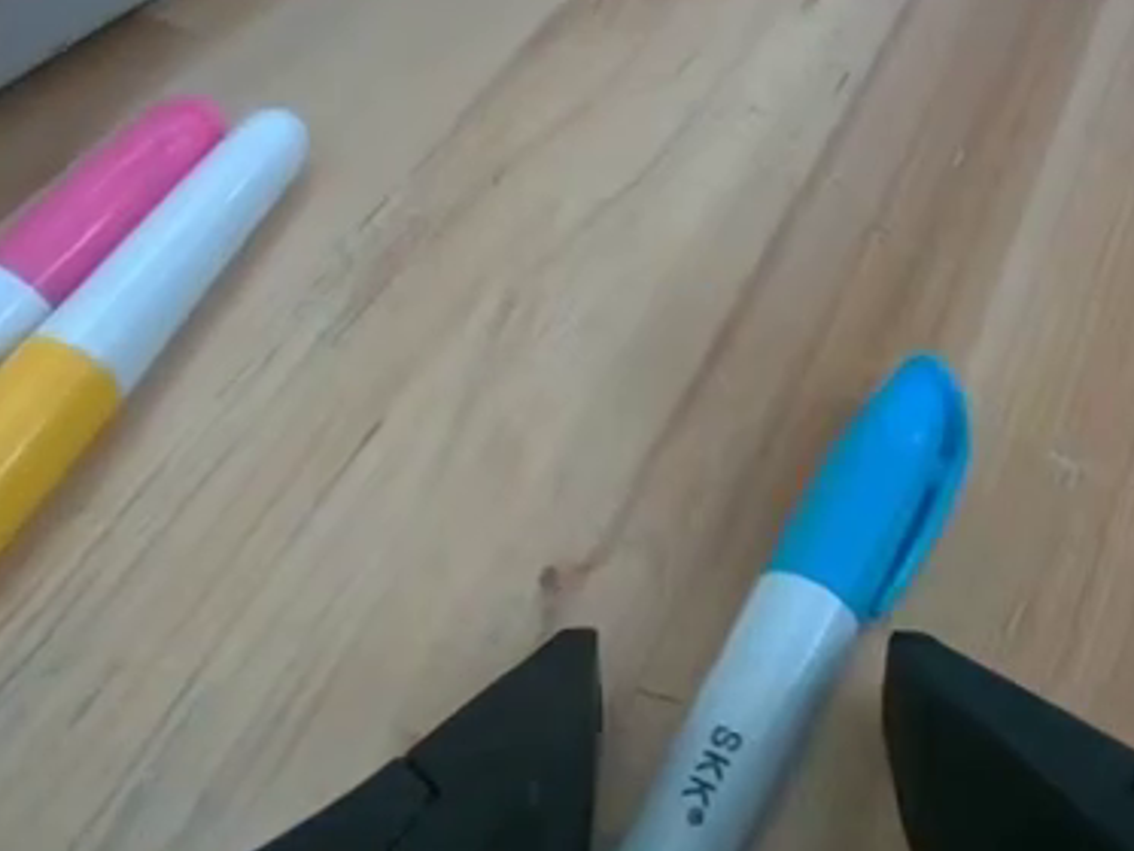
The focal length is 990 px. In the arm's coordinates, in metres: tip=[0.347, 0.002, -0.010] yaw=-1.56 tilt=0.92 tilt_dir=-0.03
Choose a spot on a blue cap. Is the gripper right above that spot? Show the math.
Blue cap: at (867, 499)
Going straight down, the gripper lands at: (748, 683)
Offset right in the picture ≈ 0.014 m
Offset up in the picture ≈ 0.022 m
Picture right, in the arm's axes = (cos(yaw), sin(yaw)) = (cos(-1.56), sin(-1.56)) = (0.011, -1.000)
Picture up, in the arm's axes = (-sin(yaw), cos(yaw)) = (1.000, 0.011)
Move = offset right · picture right + offset up · picture up = 0.014 · (0.011, -1.000) + 0.022 · (1.000, 0.011) = (0.022, -0.014) m
New position = tip + move = (0.347, 0.002) + (0.022, -0.014) = (0.369, -0.012) m
Length of the move = √(0.022² + (-0.014)²) = 0.026 m
Lined up (within 0.02 m)? 0.026 ≥ 0.02, so no
